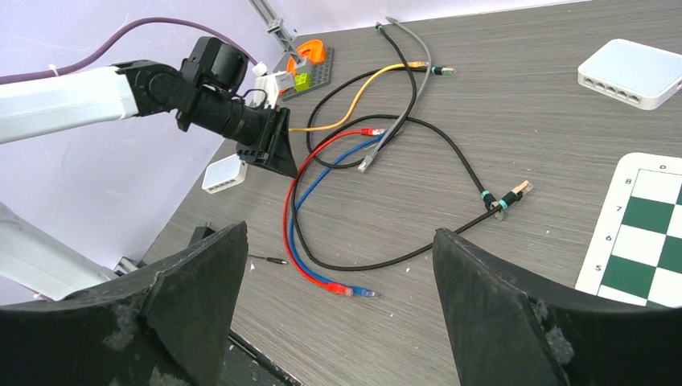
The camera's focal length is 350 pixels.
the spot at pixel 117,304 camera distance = 2.6 in.
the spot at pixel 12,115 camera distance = 13.8 in.
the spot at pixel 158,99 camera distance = 16.8 in.
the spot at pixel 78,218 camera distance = 28.4 in.
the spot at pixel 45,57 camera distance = 25.0 in.
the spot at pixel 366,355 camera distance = 16.9 in.
